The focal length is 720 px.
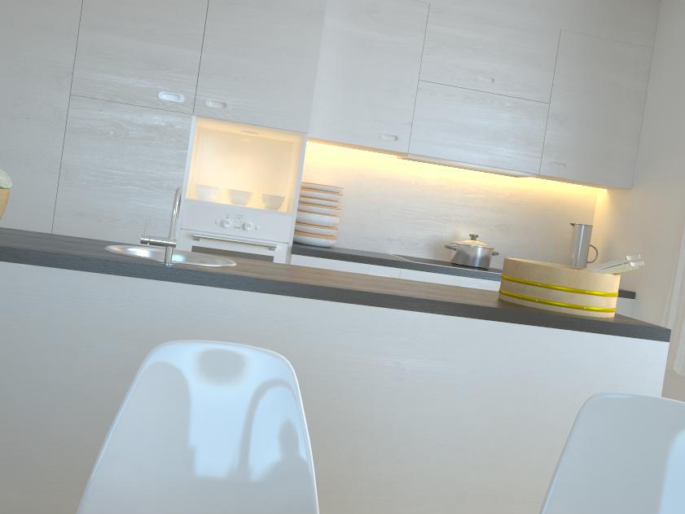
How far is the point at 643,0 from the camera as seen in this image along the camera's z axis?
424 centimetres

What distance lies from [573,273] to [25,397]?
5.29ft

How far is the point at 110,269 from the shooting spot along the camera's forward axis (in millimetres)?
1903

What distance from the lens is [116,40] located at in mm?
3552

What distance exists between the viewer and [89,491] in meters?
1.18

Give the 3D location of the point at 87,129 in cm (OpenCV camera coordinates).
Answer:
(-127, -64, 356)

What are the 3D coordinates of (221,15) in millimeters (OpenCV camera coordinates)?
(-615, -1234, 3630)

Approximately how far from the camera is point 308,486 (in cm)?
125

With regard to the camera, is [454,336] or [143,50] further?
[143,50]

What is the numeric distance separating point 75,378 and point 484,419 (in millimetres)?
1149

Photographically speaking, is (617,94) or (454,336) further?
(617,94)

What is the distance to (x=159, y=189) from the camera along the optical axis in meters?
3.65

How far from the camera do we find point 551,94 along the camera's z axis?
4189 millimetres

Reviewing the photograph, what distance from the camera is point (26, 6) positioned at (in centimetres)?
346

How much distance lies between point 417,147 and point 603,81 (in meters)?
1.20

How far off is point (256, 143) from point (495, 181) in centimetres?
153

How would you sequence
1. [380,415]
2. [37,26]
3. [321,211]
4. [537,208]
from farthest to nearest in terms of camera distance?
[537,208] → [321,211] → [37,26] → [380,415]

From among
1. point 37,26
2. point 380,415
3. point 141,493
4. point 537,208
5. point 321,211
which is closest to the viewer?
point 141,493

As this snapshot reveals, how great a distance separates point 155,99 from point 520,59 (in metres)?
2.07

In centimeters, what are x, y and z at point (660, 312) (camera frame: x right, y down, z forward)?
(172, 30, 392)

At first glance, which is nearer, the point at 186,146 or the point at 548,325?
the point at 548,325

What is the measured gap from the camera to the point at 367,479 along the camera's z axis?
2.08 m

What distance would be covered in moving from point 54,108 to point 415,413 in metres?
2.48
